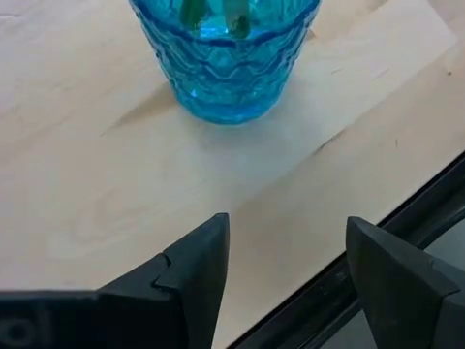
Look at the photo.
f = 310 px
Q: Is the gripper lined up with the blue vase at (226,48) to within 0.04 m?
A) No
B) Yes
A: A) No
